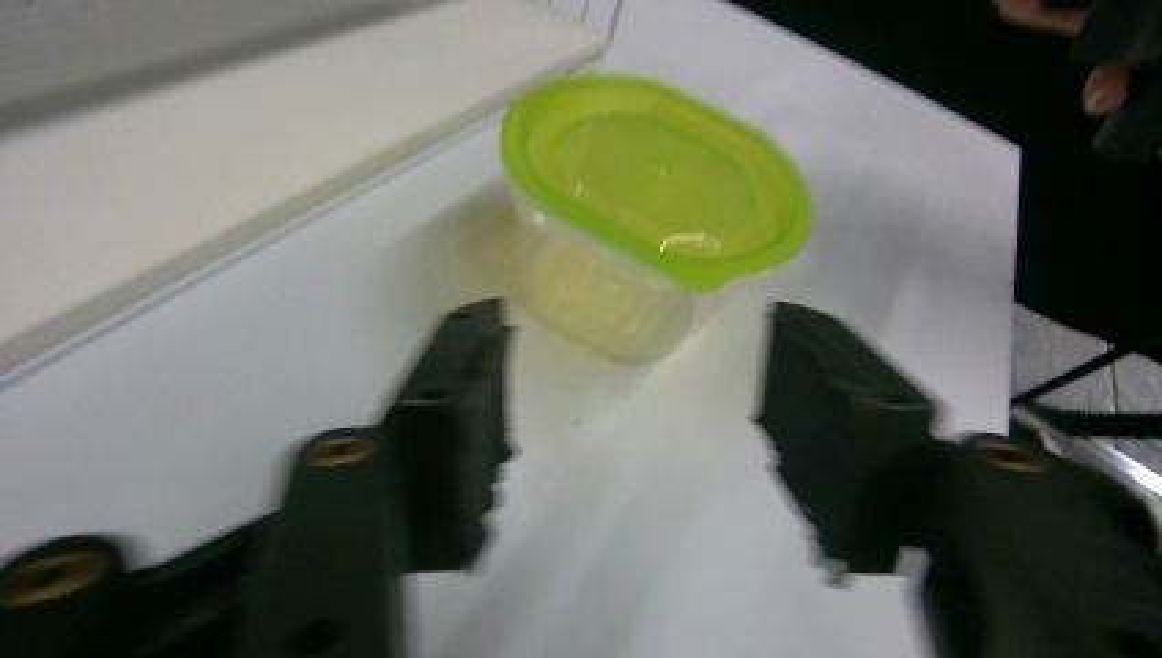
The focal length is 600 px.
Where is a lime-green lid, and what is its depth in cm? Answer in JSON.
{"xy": [667, 179], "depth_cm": 19.9}
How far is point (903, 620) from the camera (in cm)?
17.8
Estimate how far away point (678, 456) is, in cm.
19.7
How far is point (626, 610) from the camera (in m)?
0.161
